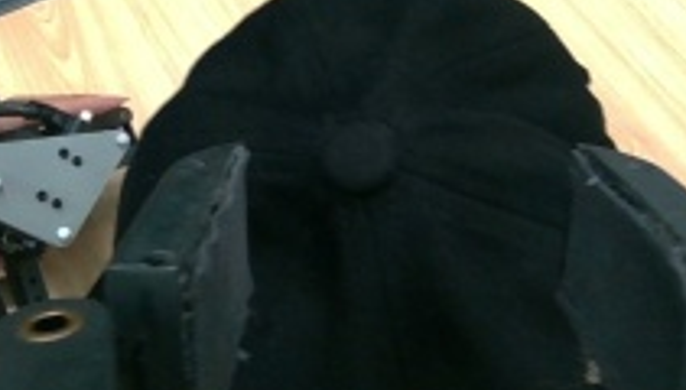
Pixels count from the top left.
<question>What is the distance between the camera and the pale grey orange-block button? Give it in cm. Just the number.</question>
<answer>No pale grey orange-block button visible.</answer>
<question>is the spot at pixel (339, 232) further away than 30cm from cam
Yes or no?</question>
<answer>No.</answer>
